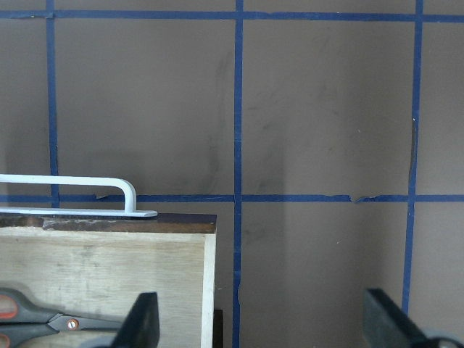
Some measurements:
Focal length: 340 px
Is the gap between the fingertips and the handle at (131, 210) smaller than 300 mm? Write 1 for yes and 0 for no.
1
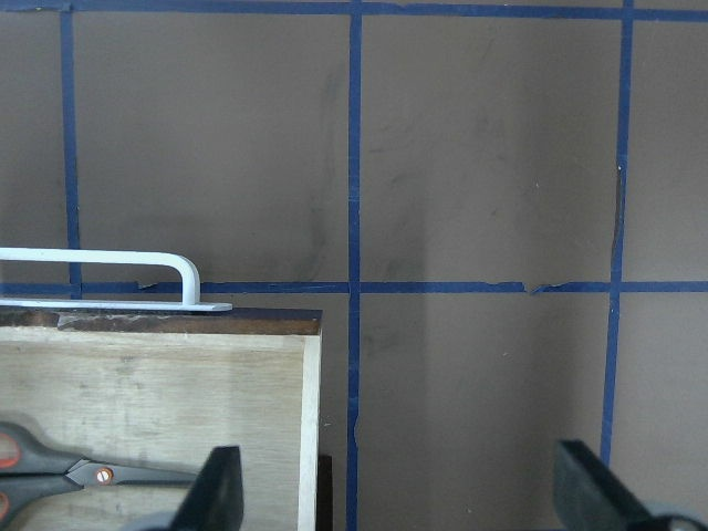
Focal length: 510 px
Is the gap between the fingertips and the handle at (20, 491) smaller than 600 mm? Write 1 for yes and 0 for no.
1
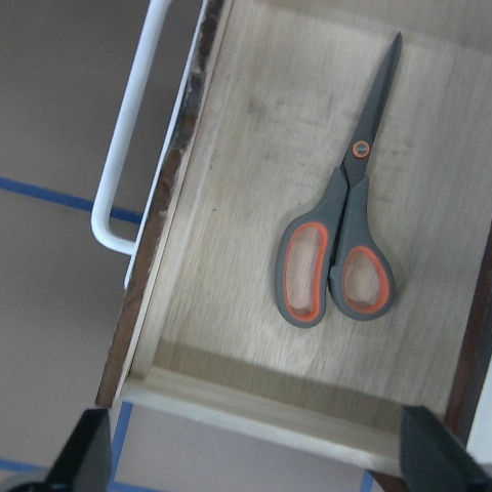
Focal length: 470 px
Is the gap between the fingertips and the handle at (309, 236) smaller than 200 mm? Write 1 for yes and 0 for no.
1
